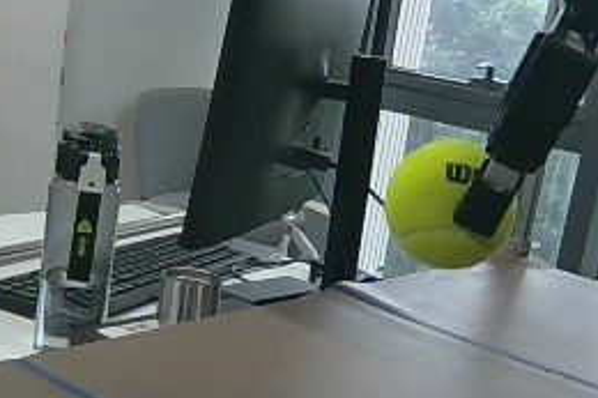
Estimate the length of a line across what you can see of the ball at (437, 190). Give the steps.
Actual size ≈ 6.2 cm
Edge pixels: (414, 151), (479, 262)
Size in pixels = sqrt((479 - 414)^2 + (262 - 151)^2) = 129 px
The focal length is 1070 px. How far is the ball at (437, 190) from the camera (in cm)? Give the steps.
Depth = focal length * actual size / size in pixels = 1070 * 6.2 / 129 = 51.4 cm
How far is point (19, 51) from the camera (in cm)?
239.7
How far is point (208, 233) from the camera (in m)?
1.062
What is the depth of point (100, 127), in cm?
105.2
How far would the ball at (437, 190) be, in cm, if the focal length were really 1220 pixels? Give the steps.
Depth = focal length * actual size / size in pixels = 1220 * 6.2 / 129 = 58.6 cm
